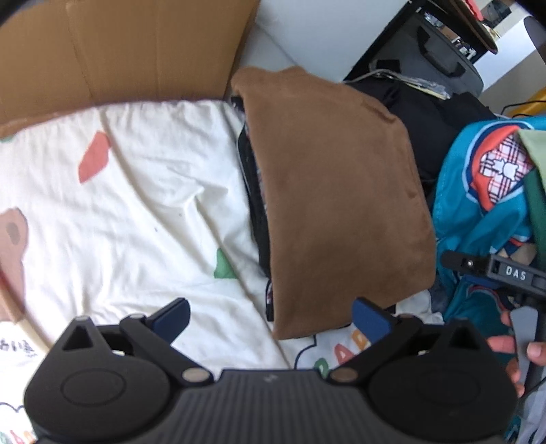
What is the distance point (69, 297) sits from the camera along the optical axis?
20.3 cm

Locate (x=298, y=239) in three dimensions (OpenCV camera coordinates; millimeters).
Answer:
(26, 1, 215)

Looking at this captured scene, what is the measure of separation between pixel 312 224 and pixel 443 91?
20.15 inches

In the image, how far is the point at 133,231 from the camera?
0.809ft

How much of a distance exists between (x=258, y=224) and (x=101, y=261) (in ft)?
0.587

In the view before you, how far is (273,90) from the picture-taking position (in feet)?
0.832

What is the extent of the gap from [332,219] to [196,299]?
6.16 inches

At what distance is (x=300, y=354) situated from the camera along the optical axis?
0.271 meters

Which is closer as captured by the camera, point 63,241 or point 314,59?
point 63,241

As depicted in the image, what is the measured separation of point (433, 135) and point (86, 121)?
21.33 inches

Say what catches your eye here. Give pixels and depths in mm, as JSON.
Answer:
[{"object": "blue patterned garment", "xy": [477, 204], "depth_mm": 264}, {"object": "cardboard box", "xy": [136, 51], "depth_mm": 211}, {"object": "white printed sheet", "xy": [143, 191], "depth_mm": 261}, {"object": "folded brown garment", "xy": [336, 204], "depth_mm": 232}]

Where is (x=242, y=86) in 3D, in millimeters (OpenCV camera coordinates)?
(-29, -175, 251)

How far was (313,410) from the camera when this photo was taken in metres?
0.045

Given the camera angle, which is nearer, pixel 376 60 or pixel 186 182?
pixel 186 182

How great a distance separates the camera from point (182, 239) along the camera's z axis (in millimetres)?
258

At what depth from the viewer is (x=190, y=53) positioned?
232mm

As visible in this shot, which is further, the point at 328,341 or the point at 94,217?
the point at 328,341

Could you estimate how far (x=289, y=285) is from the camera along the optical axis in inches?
8.60
